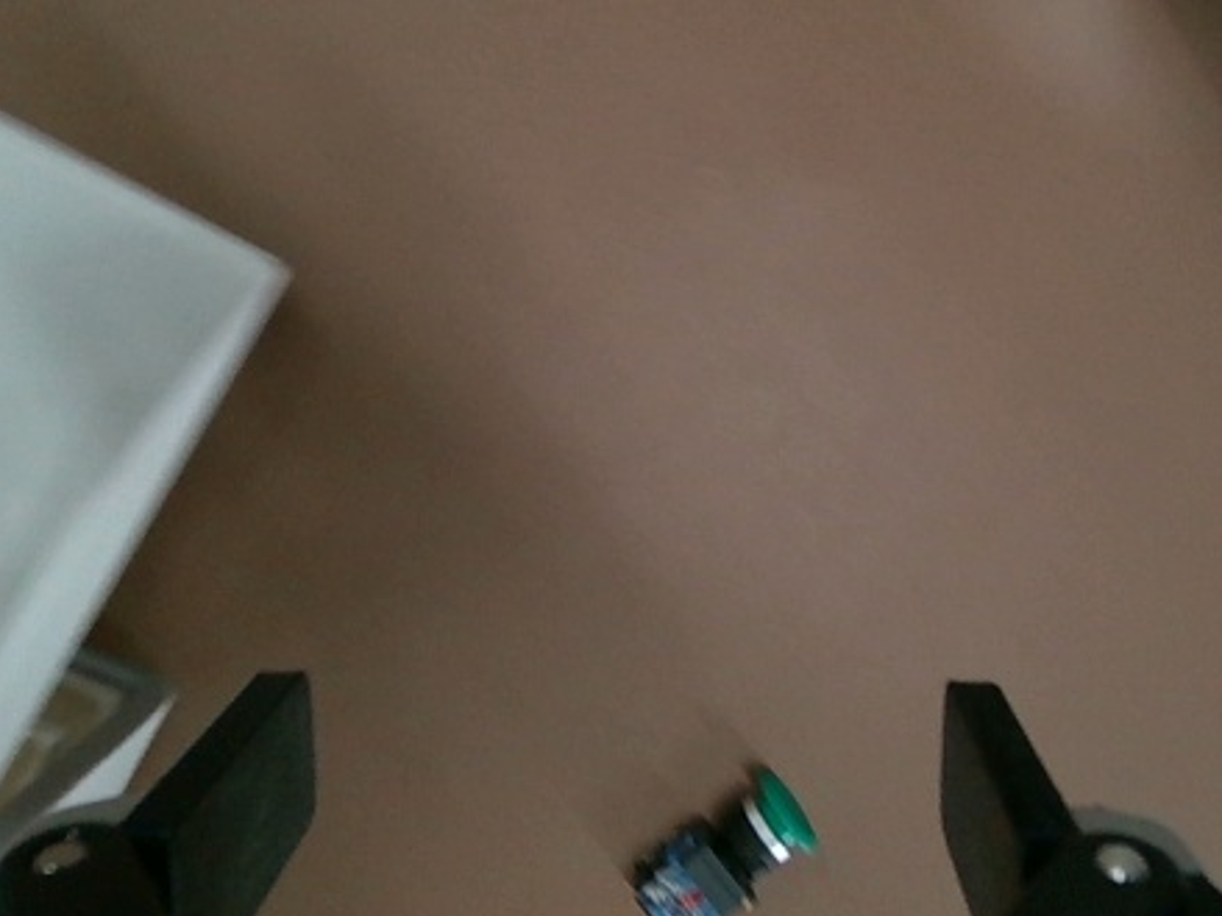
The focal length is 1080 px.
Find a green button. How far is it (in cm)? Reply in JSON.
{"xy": [727, 858], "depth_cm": 47.2}
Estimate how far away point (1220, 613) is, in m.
0.525
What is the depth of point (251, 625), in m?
0.477
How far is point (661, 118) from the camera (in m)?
0.498
